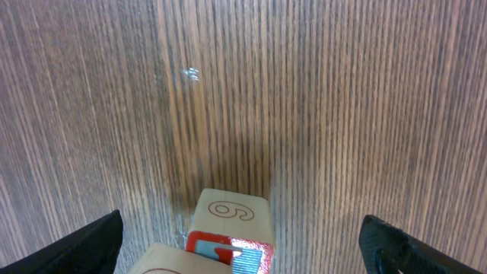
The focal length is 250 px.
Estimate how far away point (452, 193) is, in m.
0.108
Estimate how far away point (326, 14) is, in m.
0.089
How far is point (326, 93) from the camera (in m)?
0.096
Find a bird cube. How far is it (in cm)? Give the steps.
Position in the image: (232, 238)
Edges: (192, 224), (275, 241)
Apparent size = sqrt((275 - 192)^2 + (241 - 224)^2) = 85 px
Physical size ≈ 2.8 cm
Depth = focal length * physical size / apparent size = 250 * 2.8 / 85 = 8.2 cm
